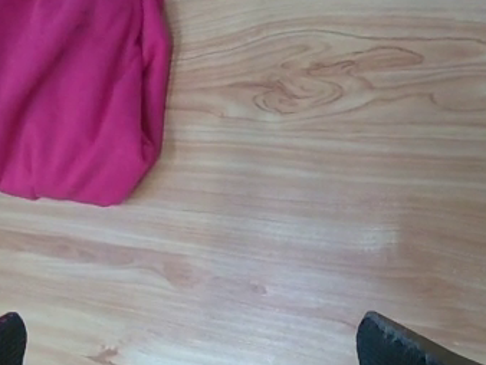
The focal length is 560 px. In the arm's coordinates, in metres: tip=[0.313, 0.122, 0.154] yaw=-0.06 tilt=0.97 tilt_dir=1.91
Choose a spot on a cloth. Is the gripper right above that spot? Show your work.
Cloth: pixel (9, 28)
Going straight down, the gripper lands at: (337, 292)
Offset right in the picture ~ -0.158 m
Offset up in the picture ~ 0.140 m
Picture right, in the arm's axes = (cos(yaw), sin(yaw)) = (cos(-0.06), sin(-0.06)) = (0.998, -0.060)
Picture up, in the arm's axes = (-sin(yaw), cos(yaw)) = (0.060, 0.998)
Move = offset right * picture right + offset up * picture up = -0.158 * (0.998, -0.060) + 0.140 * (0.060, 0.998) = (-0.149, 0.149) m
New position = tip + move = (0.313, 0.122) + (-0.149, 0.149) = (0.164, 0.271) m
Distance to move = sqrt((-0.149)**2 + 0.149**2) = 0.211 m
Lined up (within 0.02 m)? 0.211 >= 0.02, so no
